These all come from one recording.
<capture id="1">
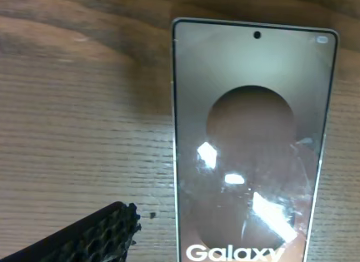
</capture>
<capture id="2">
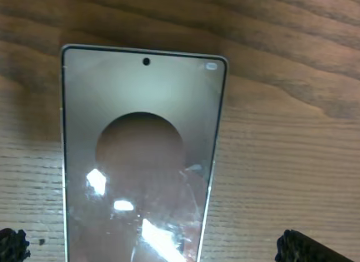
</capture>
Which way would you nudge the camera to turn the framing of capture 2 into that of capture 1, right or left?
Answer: left
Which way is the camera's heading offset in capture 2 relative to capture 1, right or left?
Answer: right
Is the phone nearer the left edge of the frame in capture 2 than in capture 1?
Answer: yes
